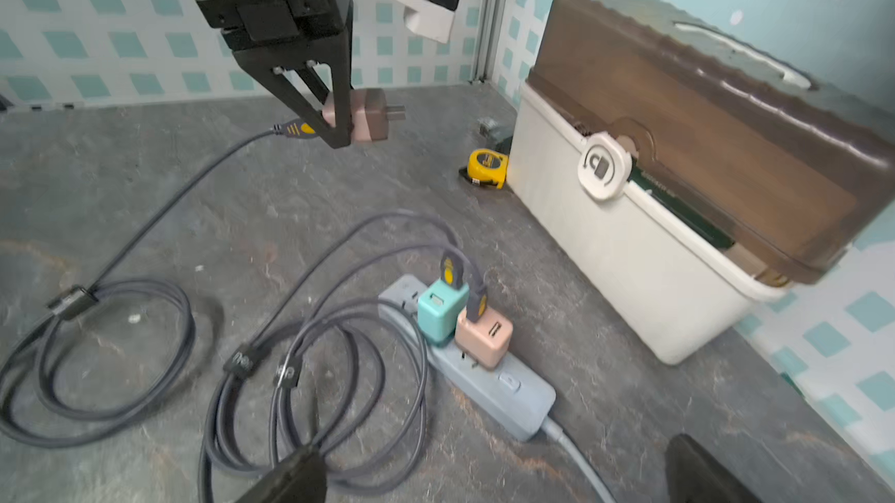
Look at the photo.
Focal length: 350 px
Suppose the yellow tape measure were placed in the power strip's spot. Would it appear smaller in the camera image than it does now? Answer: No.
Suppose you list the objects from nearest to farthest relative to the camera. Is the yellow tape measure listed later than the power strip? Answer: Yes.
